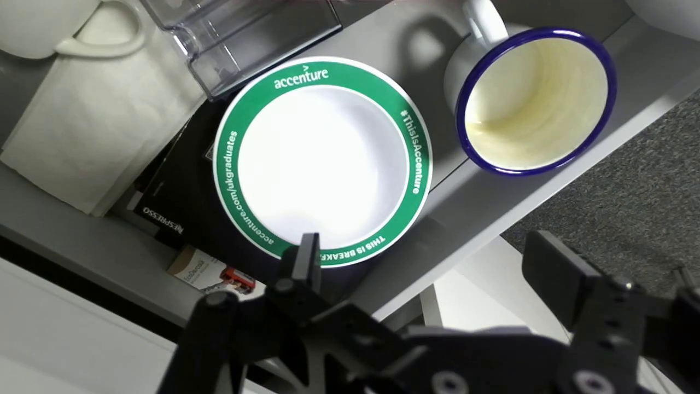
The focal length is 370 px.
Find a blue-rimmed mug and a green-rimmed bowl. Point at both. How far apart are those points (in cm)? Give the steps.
Blue-rimmed mug: at (538, 104), depth ≈ 28.8 cm
Green-rimmed bowl: at (322, 164), depth ≈ 29.6 cm
Offset in the image plane ≈ 17.2 cm
Depth offset = 29.6 − 28.8 = 0.8 cm
Distance = √(offset in the image plane² + depth offset²) = √(17.2² + 0.8²) = 17.2 cm
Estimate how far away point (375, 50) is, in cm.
28.5
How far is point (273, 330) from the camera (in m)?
0.111
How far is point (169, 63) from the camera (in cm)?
27.5
